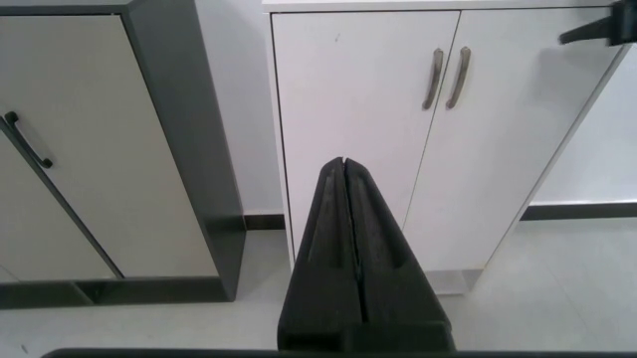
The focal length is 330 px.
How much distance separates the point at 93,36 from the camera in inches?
16.29

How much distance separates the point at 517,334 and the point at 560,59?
2.322 ft

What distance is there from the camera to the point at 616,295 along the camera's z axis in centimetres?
90.8

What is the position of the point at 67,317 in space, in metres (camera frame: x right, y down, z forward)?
(-0.669, 0.359, 0.860)

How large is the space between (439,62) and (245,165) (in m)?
0.604

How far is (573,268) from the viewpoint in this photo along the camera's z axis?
0.960 metres

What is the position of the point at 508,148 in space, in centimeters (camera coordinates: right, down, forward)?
(33.3, -6.1, 56.5)

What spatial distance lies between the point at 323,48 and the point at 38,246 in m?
0.727

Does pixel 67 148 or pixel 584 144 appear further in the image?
pixel 584 144

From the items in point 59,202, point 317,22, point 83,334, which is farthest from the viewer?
point 83,334

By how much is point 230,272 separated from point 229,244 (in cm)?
7.8

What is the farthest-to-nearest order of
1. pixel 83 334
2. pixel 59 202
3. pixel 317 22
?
pixel 83 334
pixel 59 202
pixel 317 22

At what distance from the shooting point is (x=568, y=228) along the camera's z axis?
104.8 cm

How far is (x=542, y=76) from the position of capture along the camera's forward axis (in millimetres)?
475

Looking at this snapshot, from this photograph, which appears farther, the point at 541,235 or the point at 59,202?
the point at 541,235

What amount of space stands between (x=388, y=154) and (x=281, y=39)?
0.851 feet

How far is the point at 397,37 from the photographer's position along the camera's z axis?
429 millimetres

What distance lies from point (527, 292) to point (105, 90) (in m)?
1.096

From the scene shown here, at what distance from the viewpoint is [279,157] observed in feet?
1.817

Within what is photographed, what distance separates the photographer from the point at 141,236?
683 mm

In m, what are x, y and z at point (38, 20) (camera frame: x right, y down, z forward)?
(-0.345, -0.202, 0.398)

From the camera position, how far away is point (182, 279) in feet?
2.643

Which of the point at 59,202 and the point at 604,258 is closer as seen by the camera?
the point at 59,202
